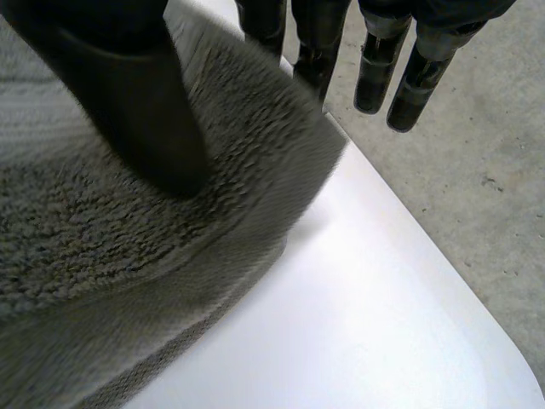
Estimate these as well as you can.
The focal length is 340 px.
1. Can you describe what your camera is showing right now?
My black gripper fingers are over a grey, fuzzy towel at the edge of a white surface, with a grey speckled floor beyond it.
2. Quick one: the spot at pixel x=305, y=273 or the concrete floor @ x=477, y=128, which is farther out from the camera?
The concrete floor @ x=477, y=128, I'd say.
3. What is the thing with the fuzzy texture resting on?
On the smooth white surface.
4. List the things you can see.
A grey towel, a white tabletop, a concrete floor and black robot fingers.
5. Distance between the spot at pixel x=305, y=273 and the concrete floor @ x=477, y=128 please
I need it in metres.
Approximately 0.330 m.
